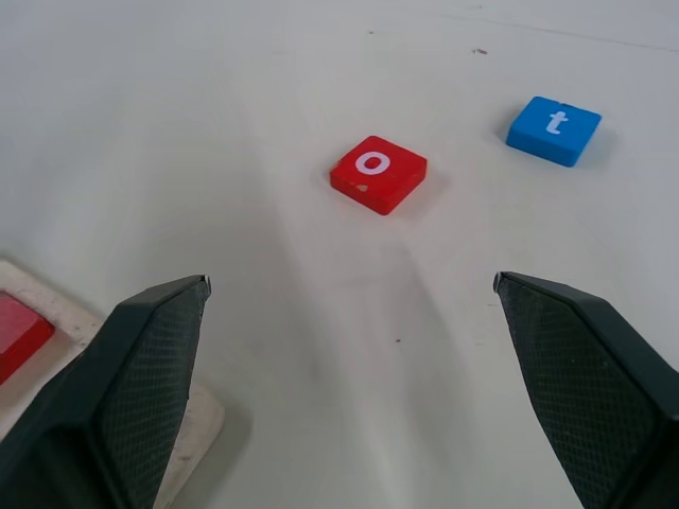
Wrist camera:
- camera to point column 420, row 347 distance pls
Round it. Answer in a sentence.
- It's roughly 14 centimetres from the lens.
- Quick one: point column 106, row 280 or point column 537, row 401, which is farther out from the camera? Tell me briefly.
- point column 106, row 280
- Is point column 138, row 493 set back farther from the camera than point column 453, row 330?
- no
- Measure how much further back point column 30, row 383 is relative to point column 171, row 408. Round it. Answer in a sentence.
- Depth difference is 7 centimetres.
